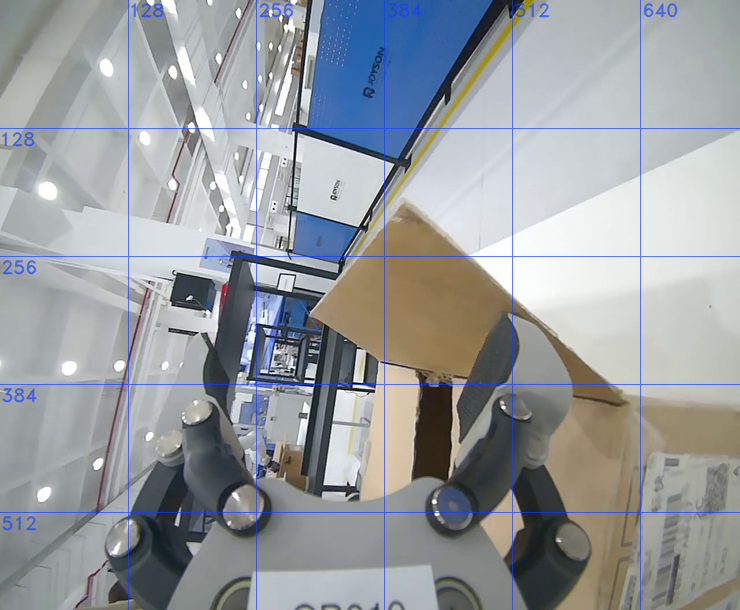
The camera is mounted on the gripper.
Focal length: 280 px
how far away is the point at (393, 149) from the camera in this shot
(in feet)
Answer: Approx. 9 feet.
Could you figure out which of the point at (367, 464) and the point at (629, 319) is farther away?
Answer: The point at (367, 464).
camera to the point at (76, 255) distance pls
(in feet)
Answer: Approx. 10 feet.
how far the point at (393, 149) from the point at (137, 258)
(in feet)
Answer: Approx. 10 feet.
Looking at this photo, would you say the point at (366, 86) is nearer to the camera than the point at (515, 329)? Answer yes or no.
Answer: No.
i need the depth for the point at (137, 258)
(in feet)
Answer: Approx. 10 feet.
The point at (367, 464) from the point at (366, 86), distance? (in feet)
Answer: Approx. 9 feet.
